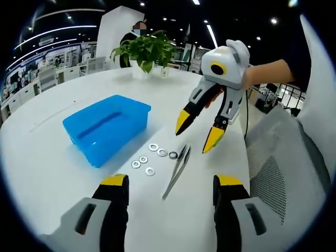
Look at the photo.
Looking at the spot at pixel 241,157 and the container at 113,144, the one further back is the spot at pixel 241,157.
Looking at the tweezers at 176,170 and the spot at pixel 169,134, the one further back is the spot at pixel 169,134.
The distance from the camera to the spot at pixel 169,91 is 53 cm.
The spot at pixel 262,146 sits 23 cm from the camera.
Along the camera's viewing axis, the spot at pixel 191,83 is 80 cm out.
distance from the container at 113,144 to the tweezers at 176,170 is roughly 11 cm
